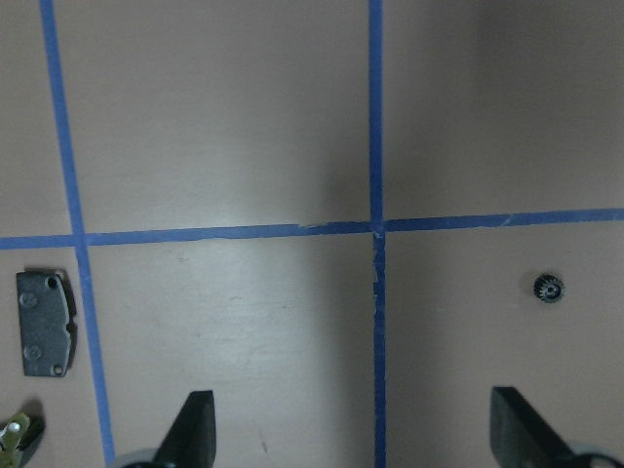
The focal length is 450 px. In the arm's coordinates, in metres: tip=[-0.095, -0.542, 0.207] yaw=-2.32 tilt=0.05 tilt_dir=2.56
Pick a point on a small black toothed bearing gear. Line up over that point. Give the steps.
Small black toothed bearing gear: at (549, 288)
Spot straight below the gripper: (329, 264)
Error right in the image ≈ 0.180 m
Error up in the image ≈ -0.024 m
Image right, in the arm's axes = (cos(yaw), sin(yaw)) = (cos(-2.32), sin(-2.32)) = (-0.681, -0.732)
Image up, in the arm's axes = (-sin(yaw), cos(yaw)) = (0.732, -0.681)
Move = error right · image right + error up · image up = 0.180 · (-0.681, -0.732) + (-0.024) · (0.732, -0.681) = (-0.140, -0.115) m
Goal = tip + move = (-0.095, -0.542) + (-0.140, -0.115) = (-0.235, -0.657) m
Length of the move = √((-0.140)² + (-0.115)²) = 0.181 m
Lined up before moving (within 0.02 m)? 0.181 ≥ 0.02, so no
